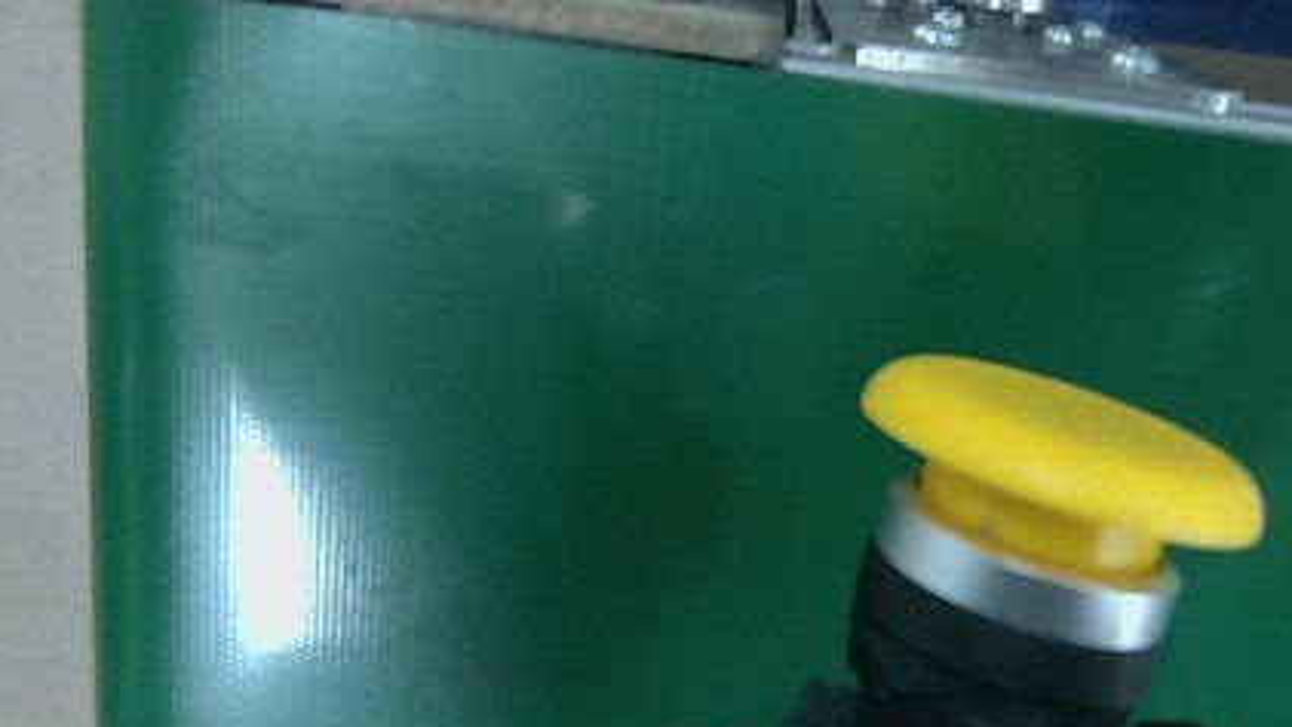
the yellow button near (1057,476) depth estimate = 13.9 centimeters
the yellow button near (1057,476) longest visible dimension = 4.1 centimeters
